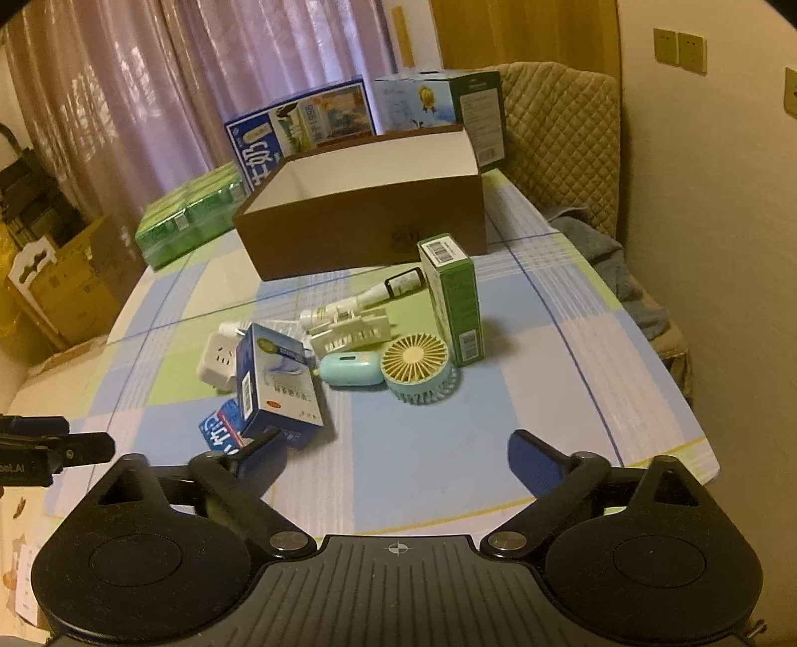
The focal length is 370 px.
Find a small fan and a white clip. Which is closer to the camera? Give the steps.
Small fan: at (416, 365), depth ~ 33.2 cm
White clip: at (349, 331), depth ~ 39.5 cm
Depths: 33.2 < 39.5
Closer to the camera: small fan
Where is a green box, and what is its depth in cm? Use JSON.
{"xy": [447, 266], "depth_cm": 28.8}
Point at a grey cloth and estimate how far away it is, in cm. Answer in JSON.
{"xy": [601, 250], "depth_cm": 76.1}
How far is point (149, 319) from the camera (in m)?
0.567
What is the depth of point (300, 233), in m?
0.483
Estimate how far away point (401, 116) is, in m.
0.693
